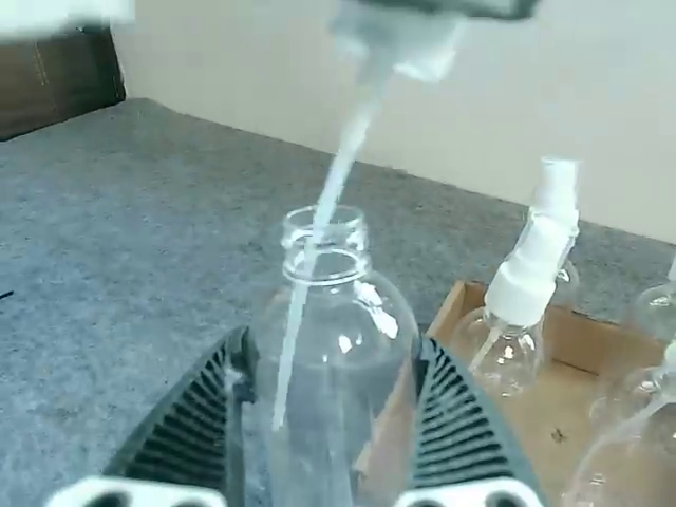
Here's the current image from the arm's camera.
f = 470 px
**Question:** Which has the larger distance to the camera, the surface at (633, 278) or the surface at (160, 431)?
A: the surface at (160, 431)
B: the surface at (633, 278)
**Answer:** B: the surface at (633, 278)

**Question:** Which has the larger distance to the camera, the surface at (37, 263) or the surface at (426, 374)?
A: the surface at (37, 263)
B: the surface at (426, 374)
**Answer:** A: the surface at (37, 263)

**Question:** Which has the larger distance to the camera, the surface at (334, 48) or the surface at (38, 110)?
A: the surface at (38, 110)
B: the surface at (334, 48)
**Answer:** A: the surface at (38, 110)

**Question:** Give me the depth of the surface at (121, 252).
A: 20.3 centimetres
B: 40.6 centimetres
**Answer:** B: 40.6 centimetres

